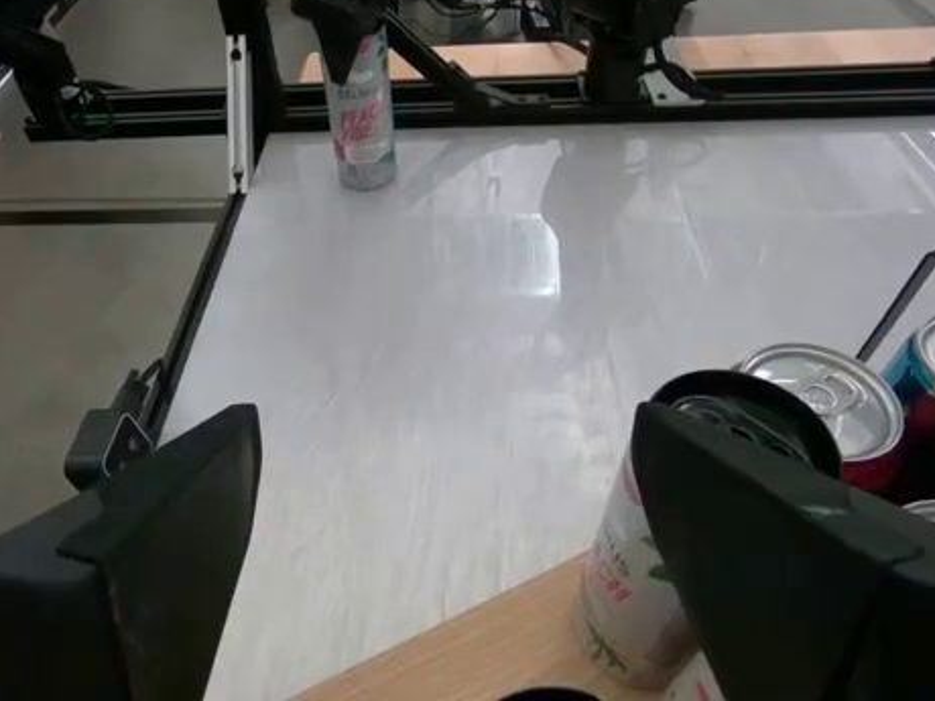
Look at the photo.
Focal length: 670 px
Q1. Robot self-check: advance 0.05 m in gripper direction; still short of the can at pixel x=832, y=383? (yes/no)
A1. Yes.

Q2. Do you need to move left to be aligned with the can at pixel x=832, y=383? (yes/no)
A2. No.

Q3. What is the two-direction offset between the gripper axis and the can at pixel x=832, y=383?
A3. Right 0.158 m and down 0.048 m.

